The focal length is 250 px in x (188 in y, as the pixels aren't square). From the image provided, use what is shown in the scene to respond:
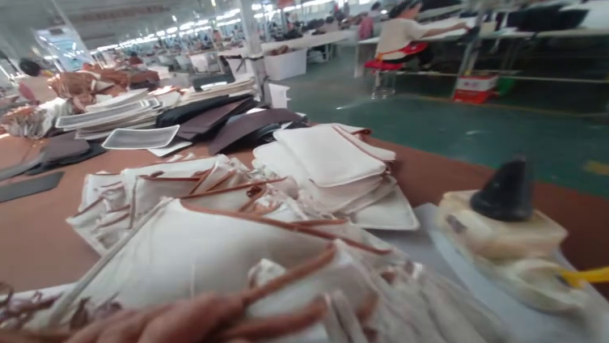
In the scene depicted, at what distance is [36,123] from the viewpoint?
3.981 feet

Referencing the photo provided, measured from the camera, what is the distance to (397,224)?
0.578 meters

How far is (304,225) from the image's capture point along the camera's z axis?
26.1cm

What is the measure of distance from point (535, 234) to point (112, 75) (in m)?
2.035

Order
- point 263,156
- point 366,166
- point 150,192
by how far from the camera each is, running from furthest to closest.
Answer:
point 263,156 > point 366,166 > point 150,192

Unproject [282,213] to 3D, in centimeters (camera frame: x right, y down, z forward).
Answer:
(-3.1, 6.8, 32.8)

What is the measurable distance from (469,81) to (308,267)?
360.7cm

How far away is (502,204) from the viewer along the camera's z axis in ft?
1.518

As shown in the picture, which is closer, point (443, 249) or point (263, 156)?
point (443, 249)

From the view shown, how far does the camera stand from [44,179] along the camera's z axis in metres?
0.832

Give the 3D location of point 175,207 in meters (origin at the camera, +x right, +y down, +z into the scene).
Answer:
(-0.151, 0.058, 0.281)

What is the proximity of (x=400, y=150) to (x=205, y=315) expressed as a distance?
0.891 m

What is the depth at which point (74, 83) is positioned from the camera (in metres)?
1.194

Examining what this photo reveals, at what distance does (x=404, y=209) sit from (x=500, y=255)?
166mm

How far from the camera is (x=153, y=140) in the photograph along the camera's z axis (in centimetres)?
102.5

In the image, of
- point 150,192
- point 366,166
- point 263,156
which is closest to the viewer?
point 150,192

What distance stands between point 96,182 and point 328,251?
0.685 m

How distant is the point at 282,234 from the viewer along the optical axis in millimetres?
249

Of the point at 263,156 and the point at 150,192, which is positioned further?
the point at 263,156

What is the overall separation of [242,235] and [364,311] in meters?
0.124

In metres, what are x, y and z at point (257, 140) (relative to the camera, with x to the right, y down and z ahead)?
(-0.188, -0.163, 0.968)

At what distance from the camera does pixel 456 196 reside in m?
0.547

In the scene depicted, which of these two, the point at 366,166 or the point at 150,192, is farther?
the point at 366,166
